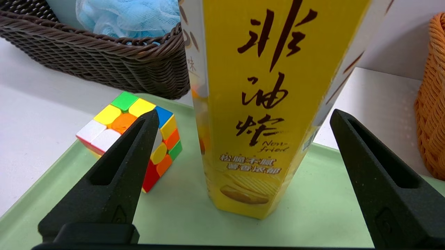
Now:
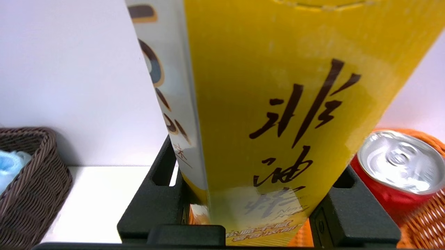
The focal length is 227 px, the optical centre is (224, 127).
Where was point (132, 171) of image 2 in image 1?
hidden
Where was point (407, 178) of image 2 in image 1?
out of view
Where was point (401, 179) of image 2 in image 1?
out of view
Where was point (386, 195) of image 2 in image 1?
out of view
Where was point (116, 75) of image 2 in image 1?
out of view
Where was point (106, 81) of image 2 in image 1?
out of view
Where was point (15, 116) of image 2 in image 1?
out of view
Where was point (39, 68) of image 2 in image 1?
out of view
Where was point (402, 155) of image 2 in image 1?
out of view
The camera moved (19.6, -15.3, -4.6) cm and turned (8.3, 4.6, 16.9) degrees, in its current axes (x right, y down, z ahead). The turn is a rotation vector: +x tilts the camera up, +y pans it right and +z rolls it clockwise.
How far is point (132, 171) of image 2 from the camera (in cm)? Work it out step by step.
Same point in image 1: hidden, so can't triangulate
Estimated depth ≈ 40.1 cm
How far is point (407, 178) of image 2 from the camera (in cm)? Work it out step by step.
Same point in image 1: out of view, so can't triangulate
Estimated depth ≈ 16.5 cm
